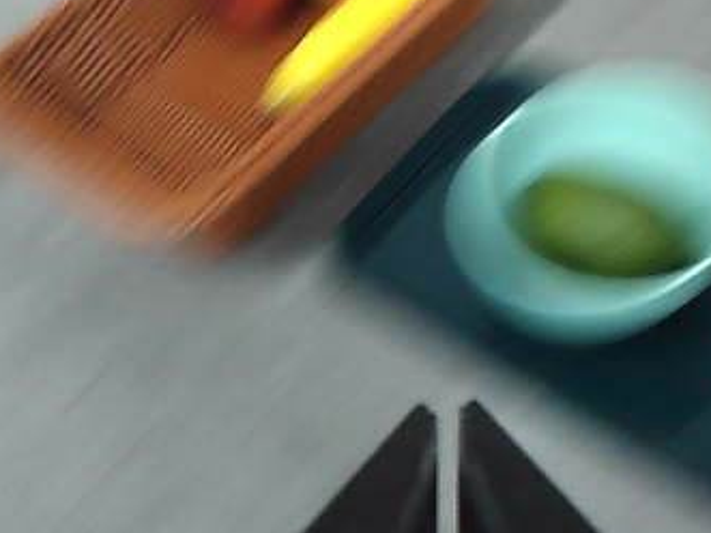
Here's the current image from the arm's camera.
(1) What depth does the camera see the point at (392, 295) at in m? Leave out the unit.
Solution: 0.460
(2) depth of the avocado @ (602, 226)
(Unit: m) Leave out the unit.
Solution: 0.392
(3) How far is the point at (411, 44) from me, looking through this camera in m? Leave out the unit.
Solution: 0.495
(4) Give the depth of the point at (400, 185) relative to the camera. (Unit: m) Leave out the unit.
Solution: 0.500
